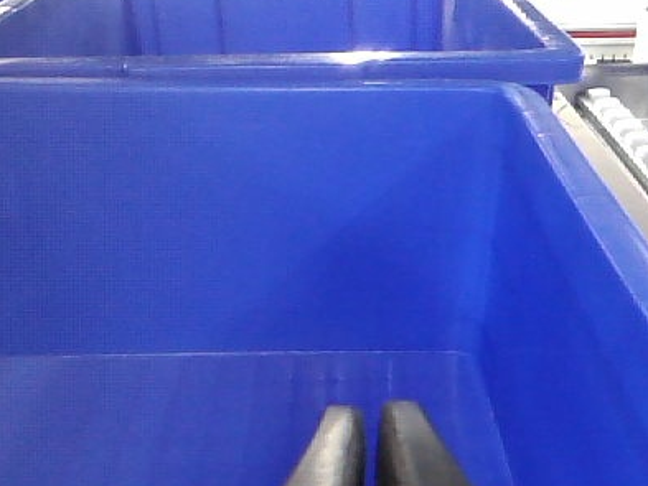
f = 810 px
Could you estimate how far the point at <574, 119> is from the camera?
78.1 cm

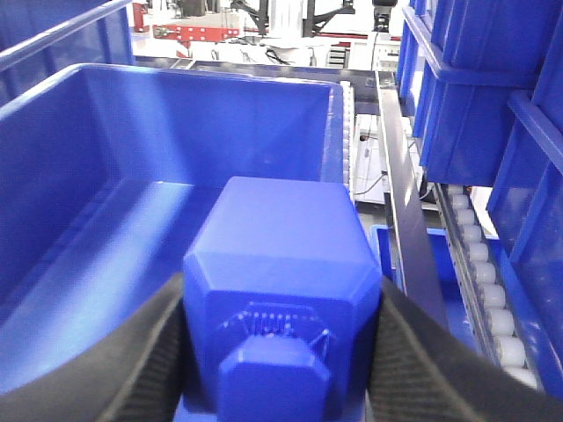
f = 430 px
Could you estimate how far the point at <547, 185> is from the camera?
44.9 cm

